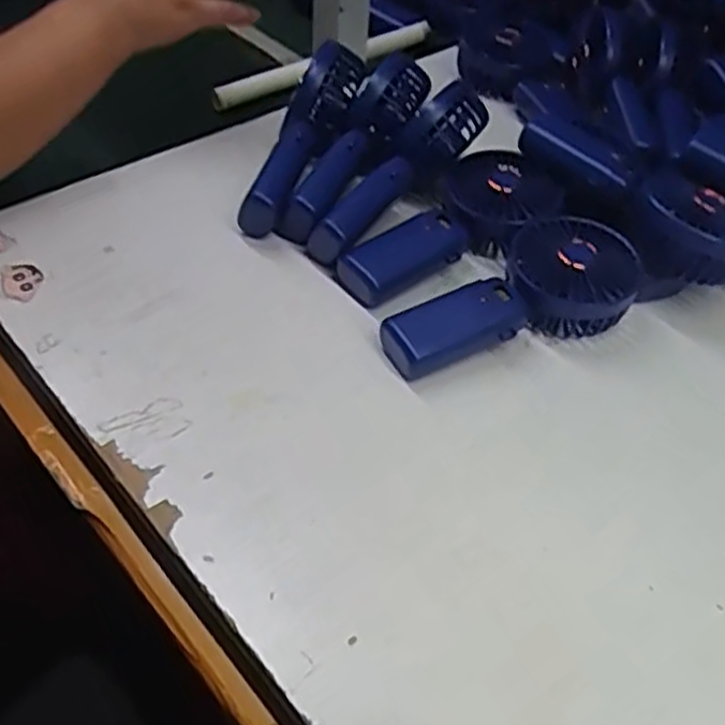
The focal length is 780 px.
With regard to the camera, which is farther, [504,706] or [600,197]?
[600,197]

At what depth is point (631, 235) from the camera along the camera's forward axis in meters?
0.540

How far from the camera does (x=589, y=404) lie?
49.5cm

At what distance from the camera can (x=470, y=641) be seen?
373 millimetres

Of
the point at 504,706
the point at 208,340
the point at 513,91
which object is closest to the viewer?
the point at 504,706

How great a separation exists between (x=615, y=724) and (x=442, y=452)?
0.166 metres

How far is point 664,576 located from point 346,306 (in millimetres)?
260

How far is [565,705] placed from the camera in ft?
1.174

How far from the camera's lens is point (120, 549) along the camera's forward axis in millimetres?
425

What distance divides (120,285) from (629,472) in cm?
35.3

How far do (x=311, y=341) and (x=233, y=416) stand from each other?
0.255ft

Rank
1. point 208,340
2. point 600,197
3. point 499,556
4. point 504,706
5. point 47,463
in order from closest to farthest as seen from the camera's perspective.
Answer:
point 504,706 < point 499,556 < point 47,463 < point 208,340 < point 600,197

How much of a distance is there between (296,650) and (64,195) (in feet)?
1.350

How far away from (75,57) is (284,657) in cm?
46.3

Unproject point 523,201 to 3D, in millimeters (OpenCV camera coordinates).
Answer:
(120, -120, 578)

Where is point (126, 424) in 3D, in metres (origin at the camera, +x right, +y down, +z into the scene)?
(-0.137, 0.036, 0.450)

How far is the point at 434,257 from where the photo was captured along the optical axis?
0.551 meters

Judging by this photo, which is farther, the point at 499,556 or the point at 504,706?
the point at 499,556

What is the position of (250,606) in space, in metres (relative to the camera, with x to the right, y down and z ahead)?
(-0.055, 0.120, 0.381)

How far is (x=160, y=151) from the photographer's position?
655mm

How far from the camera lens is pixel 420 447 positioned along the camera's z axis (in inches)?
17.96

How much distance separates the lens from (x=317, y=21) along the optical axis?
733 mm

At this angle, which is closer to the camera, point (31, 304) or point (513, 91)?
point (31, 304)
